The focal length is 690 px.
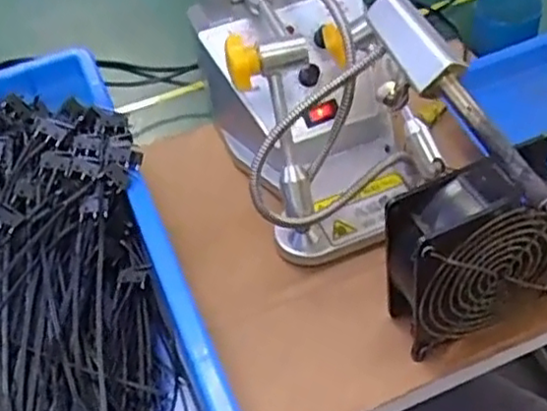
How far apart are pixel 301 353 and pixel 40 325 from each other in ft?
0.560

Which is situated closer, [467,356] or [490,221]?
[490,221]

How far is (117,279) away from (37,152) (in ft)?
0.340

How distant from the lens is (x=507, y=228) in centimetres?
38.9

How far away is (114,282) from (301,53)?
8.06 inches

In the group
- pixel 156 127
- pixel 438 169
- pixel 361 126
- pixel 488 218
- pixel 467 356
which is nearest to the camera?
pixel 488 218

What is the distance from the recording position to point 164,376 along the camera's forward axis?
46.7 cm

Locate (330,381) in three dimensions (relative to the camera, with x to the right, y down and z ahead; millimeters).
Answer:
(38, 117, 459)

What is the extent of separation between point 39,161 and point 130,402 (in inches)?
6.93

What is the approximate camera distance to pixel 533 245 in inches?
16.21

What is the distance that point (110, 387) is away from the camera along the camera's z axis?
431mm

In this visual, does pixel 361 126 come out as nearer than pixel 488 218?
No

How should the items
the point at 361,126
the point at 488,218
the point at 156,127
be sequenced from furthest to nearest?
the point at 156,127 → the point at 361,126 → the point at 488,218

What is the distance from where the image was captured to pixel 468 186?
0.394 metres

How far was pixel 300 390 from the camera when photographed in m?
0.457

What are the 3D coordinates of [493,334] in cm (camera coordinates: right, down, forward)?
(14.6, 8.6, 45.0)

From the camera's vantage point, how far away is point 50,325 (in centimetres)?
44.6

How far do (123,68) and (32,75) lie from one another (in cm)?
14.9

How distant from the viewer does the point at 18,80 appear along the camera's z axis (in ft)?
2.029

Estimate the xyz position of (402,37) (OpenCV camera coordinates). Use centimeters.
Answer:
(7.6, -9.9, 39.7)

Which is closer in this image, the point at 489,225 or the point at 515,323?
the point at 489,225

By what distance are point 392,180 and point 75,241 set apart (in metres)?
0.243

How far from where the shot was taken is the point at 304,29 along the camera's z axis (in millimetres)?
576
